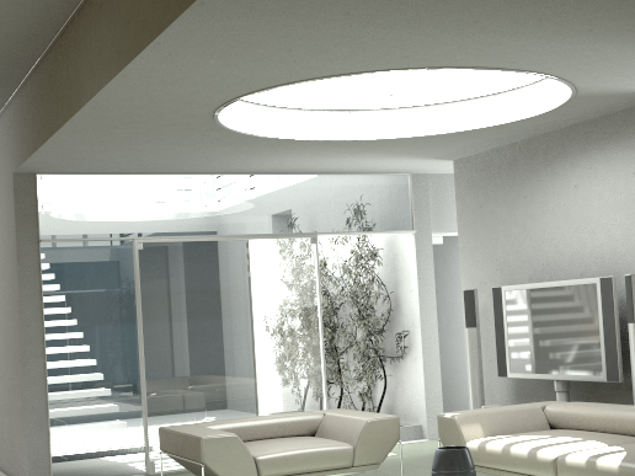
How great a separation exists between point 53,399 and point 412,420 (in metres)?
3.71

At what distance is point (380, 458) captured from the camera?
24.9ft

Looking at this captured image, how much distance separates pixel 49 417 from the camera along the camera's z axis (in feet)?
30.9

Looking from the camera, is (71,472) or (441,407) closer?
(71,472)

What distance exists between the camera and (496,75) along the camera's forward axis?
26.0 feet

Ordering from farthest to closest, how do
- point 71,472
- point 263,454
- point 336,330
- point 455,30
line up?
point 336,330
point 71,472
point 263,454
point 455,30

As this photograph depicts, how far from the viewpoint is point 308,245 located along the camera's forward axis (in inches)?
413

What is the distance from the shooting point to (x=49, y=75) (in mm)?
7811

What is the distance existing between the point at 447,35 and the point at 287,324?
5.17 m

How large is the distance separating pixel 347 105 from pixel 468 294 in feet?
6.92

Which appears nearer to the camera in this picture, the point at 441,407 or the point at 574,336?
the point at 574,336

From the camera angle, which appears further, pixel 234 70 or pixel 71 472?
pixel 71 472

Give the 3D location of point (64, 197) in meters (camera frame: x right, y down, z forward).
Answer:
(-2.21, -0.35, 9.63)

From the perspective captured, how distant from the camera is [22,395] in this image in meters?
9.41

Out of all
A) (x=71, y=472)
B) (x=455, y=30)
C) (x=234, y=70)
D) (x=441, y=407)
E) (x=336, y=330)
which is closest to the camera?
(x=455, y=30)

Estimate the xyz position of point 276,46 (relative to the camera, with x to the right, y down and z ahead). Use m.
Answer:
(-0.21, -0.98, 5.62)

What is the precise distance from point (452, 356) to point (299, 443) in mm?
3982

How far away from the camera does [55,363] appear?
9.47 meters

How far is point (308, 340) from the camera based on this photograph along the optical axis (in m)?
10.4

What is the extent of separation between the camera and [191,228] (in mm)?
10074

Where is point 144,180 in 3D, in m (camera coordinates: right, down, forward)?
(-1.56, -0.52, 9.93)

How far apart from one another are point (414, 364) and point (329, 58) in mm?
5693

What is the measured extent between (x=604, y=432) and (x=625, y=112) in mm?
2433
